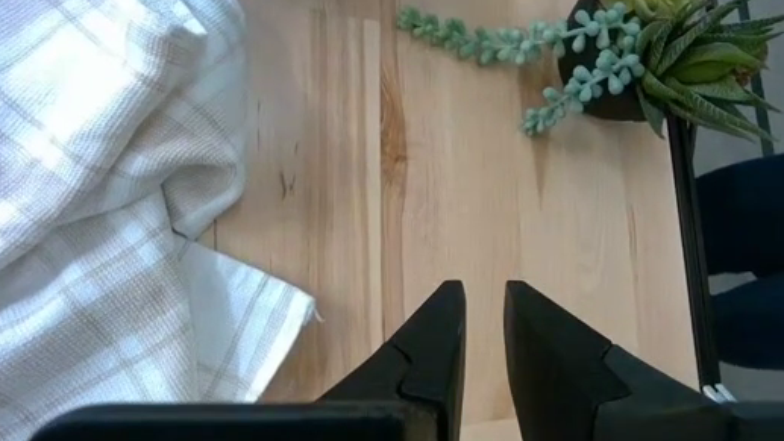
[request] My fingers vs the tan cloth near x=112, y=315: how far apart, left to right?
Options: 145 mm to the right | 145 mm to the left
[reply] 145 mm to the left
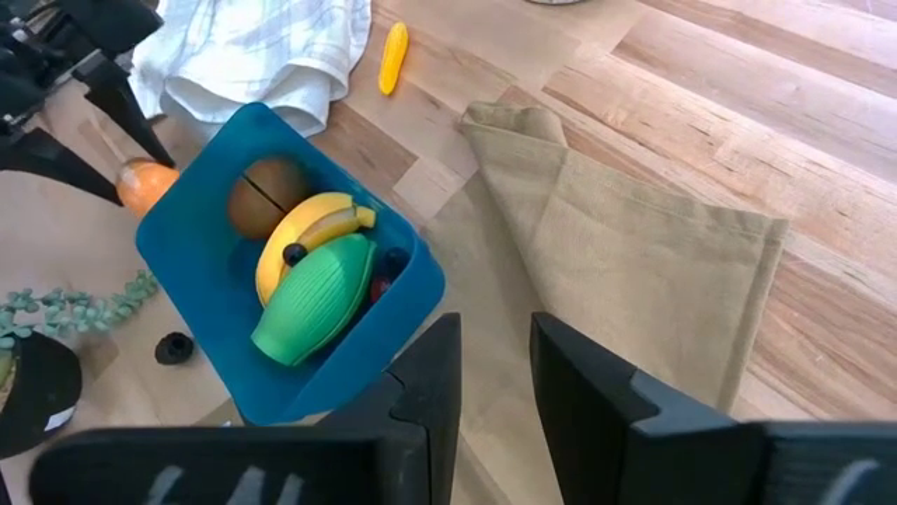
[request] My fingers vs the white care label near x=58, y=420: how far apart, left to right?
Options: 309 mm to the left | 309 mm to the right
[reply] 309 mm to the left
